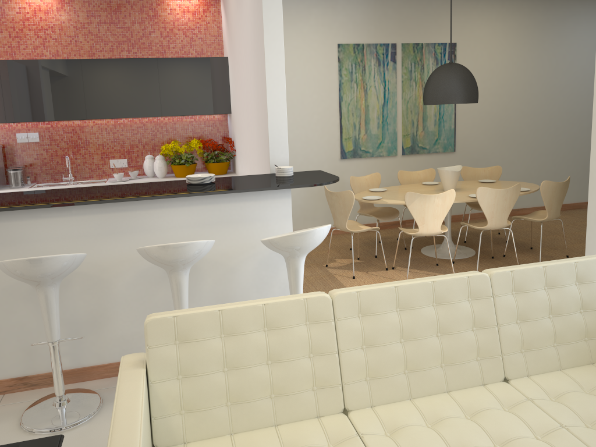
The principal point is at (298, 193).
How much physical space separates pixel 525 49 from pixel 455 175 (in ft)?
9.51

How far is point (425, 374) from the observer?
2283 millimetres

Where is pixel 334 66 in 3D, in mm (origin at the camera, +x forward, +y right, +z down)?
(6731, 475, -1659)

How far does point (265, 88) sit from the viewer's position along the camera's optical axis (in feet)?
13.5

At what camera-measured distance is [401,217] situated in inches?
259

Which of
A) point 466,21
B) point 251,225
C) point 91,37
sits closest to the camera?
point 251,225

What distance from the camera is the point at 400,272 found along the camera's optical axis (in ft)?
17.6

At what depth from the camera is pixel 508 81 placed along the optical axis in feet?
24.4

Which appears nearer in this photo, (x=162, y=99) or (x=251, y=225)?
(x=251, y=225)

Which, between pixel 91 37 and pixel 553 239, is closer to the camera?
pixel 91 37

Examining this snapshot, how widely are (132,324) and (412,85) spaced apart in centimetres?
505

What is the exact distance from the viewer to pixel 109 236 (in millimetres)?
3315

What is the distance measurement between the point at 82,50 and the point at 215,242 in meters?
3.68

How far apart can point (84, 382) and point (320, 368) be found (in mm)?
1999

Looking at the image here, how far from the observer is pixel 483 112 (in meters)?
7.40

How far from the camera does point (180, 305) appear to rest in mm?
3106

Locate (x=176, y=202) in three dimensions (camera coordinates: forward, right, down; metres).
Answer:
(3.39, -0.80, 0.06)

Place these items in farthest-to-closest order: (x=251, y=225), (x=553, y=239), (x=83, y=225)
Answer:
(x=553, y=239)
(x=251, y=225)
(x=83, y=225)

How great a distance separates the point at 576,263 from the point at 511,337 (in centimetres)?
52

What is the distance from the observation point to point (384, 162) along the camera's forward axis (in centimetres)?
712

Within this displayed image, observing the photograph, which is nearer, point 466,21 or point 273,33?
point 273,33

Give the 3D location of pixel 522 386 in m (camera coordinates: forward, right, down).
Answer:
(2.32, 1.01, 0.87)

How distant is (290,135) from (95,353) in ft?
13.0
